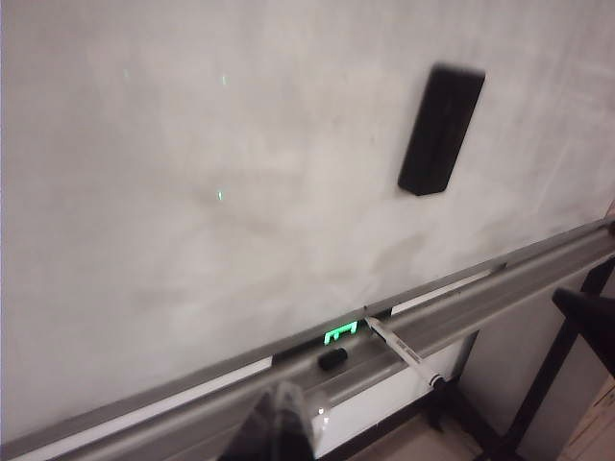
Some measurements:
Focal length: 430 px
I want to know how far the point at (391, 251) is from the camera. 500 millimetres.
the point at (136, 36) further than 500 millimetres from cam No.
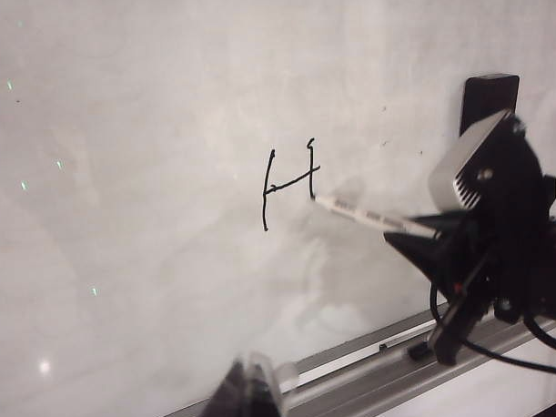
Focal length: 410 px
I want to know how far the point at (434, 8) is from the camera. 378 millimetres.
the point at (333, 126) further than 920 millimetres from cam No.
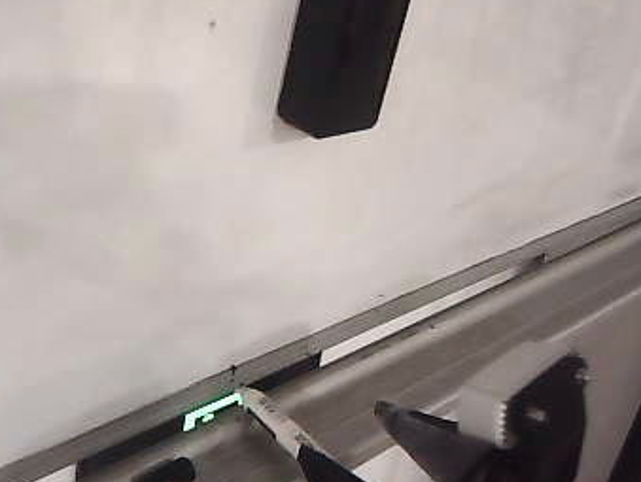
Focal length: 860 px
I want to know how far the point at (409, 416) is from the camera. 477 millimetres.
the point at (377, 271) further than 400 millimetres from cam Yes.
